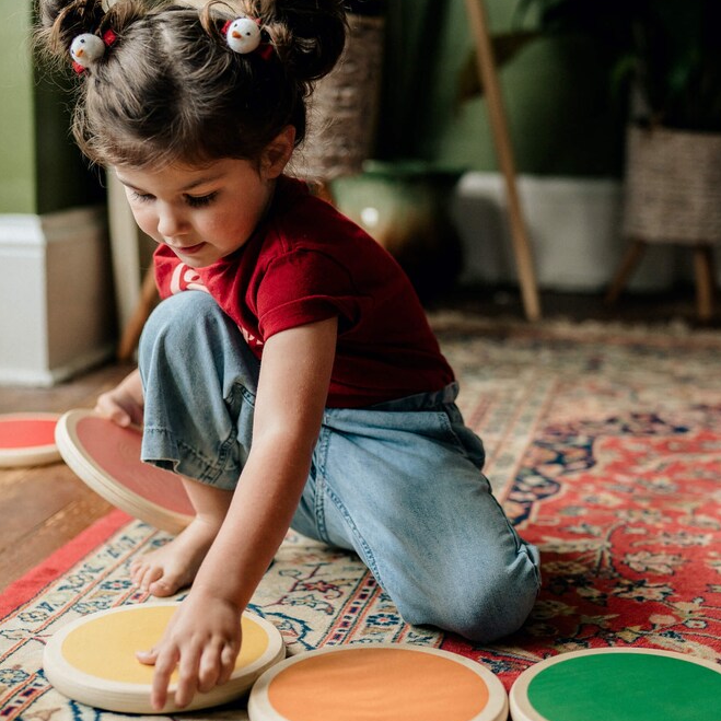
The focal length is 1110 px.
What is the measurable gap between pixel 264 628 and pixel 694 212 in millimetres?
1883

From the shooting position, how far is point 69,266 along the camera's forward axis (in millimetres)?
2065

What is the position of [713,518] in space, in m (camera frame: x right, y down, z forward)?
(0.44, 0.20, 1.39)

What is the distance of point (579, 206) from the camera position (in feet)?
9.76

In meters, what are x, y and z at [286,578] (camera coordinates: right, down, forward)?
(-0.08, 0.24, 1.20)

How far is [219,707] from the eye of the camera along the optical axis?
923 mm

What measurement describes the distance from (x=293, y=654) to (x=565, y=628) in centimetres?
27

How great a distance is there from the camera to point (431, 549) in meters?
1.08

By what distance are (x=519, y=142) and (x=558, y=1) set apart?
0.45 metres

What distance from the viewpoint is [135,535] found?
132 centimetres

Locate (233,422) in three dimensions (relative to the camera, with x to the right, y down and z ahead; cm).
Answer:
(-13, 7, 116)

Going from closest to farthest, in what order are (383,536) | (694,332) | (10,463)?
(383,536)
(10,463)
(694,332)

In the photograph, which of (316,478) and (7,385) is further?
(7,385)

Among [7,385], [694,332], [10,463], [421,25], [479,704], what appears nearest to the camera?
[479,704]

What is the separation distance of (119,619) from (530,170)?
7.31 feet

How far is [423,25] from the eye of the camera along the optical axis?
9.75 ft

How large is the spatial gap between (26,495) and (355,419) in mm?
534

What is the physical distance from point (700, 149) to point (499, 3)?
722mm

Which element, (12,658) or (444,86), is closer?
(12,658)

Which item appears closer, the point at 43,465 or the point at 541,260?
the point at 43,465

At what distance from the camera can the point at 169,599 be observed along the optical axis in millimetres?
1144

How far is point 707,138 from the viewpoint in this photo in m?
2.53

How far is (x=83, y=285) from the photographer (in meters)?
2.13
